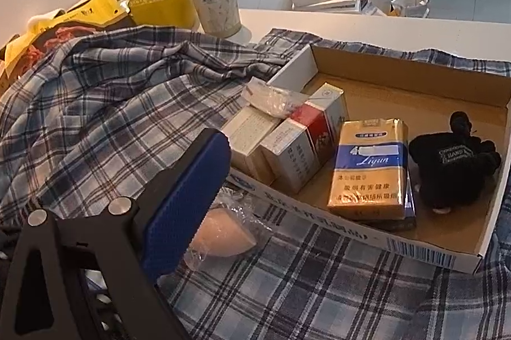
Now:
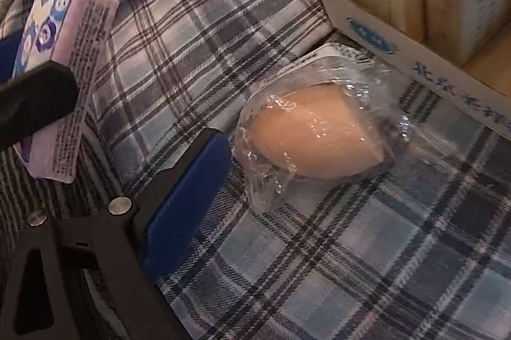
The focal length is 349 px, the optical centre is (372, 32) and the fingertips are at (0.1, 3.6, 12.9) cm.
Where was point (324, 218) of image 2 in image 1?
[230, 280]
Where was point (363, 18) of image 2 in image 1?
[234, 172]
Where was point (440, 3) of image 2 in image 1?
[271, 160]
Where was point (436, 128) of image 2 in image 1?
[285, 227]
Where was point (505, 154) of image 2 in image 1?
[326, 236]
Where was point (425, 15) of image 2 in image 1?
[269, 166]
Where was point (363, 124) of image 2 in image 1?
[241, 226]
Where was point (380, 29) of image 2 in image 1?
[244, 177]
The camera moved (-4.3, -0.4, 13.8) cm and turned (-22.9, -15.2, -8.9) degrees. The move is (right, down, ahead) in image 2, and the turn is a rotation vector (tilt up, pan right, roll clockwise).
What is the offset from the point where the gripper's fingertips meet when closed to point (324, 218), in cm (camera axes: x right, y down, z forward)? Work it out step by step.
Same point in image 1: (230, 280)
Lens distortion: too large to triangulate
Estimated depth ≈ 13.4 cm
Right of the camera ≈ -2.1 cm
Down from the camera ≈ 8.0 cm
From the fingertips = (right, down, depth) - fingertips = (-2.1, 8.0, 13.4) - (0.1, 3.6, 12.9) = (-2.2, 4.4, 0.5) cm
If I closed now, would that point be between the fingertips? no
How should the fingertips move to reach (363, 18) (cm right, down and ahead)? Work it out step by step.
Same point in image 1: (234, 172)
Lens distortion: too large to triangulate
Estimated depth ≈ 15.9 cm
Right of the camera = (x - centre x) * depth / focal length = (363 - 372) * 15.9 / 349 = -0.4 cm
Down from the camera = (y - centre y) * depth / focal length = (18 - 32) * 15.9 / 349 = -0.6 cm
From the fingertips = (right, down, depth) - fingertips = (-0.4, -0.6, 15.9) - (0.1, 3.6, 12.9) = (-0.5, -4.2, 3.0) cm
If I closed now, would that point be between the fingertips? no
